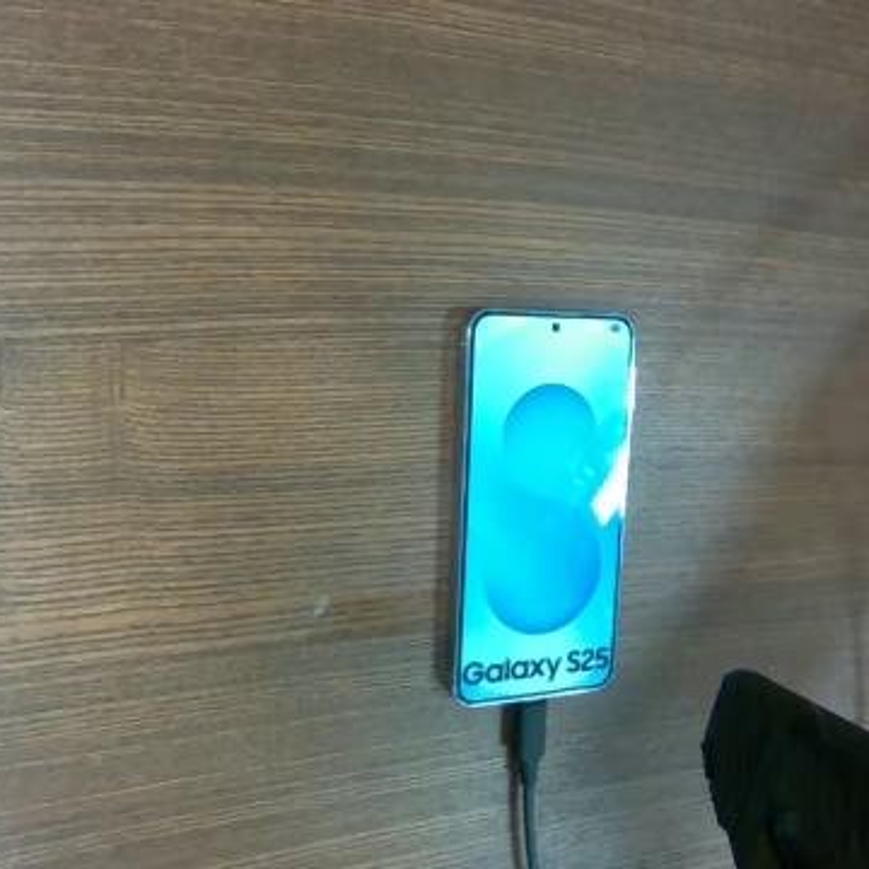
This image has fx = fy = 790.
How much length does the phone at (x=544, y=360) have?
14.6 centimetres
